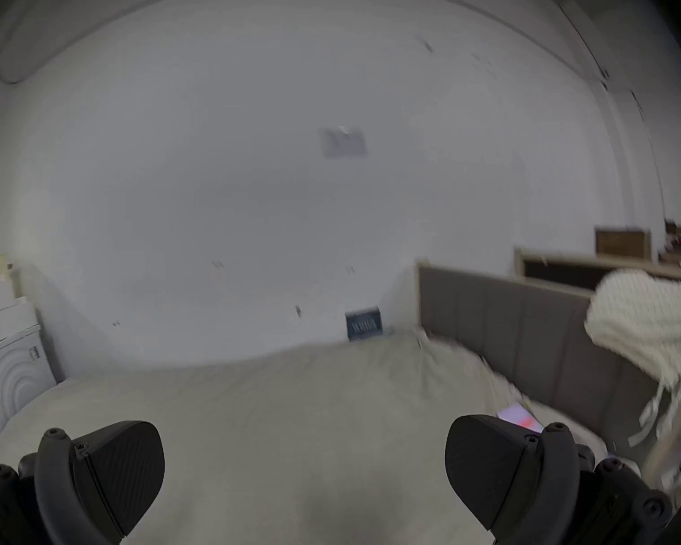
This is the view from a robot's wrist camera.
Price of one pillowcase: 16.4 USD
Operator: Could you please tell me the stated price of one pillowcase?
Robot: 16.4 USD
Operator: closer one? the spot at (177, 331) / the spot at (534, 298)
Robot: Going with the spot at (534, 298).
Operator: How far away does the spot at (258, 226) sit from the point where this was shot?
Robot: About 1.103 metres from the camera.
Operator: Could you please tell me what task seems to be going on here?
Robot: No clear task can be seen; the open gripper jaws are simply held empty in front of a bed.
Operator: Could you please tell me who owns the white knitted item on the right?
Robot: Sorry, the photo can't show that.
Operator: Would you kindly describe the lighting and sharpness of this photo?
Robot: The photo is dimly lit and somewhat blurry.
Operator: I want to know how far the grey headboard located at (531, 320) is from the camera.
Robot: Estimated at 0.542 metres.
